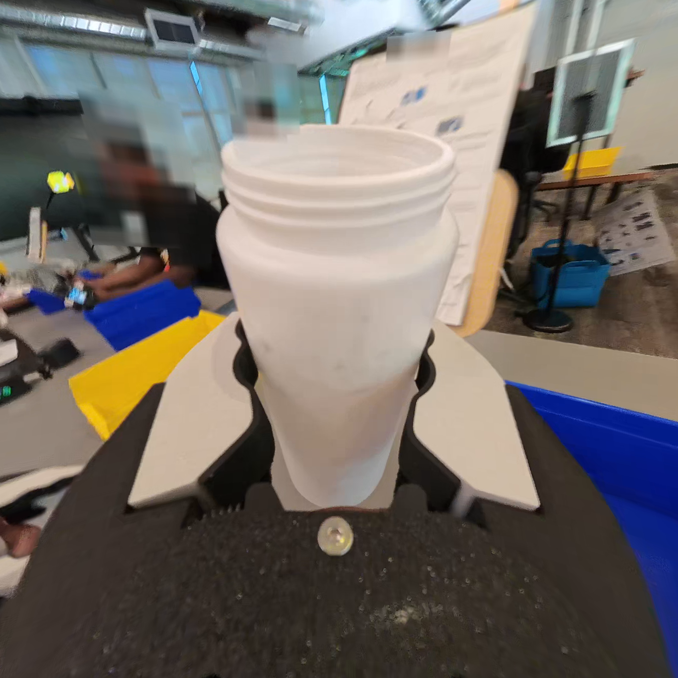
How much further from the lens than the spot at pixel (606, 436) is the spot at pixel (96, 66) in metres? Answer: 3.44
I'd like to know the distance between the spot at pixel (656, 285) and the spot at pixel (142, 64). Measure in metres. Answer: 6.45
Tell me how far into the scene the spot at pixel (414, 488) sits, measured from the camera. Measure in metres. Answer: 0.06
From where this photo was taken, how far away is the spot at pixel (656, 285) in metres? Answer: 1.80
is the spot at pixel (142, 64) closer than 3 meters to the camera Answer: No.
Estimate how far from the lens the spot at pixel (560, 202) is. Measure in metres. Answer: 3.61
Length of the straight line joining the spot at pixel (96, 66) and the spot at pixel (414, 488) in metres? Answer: 6.07
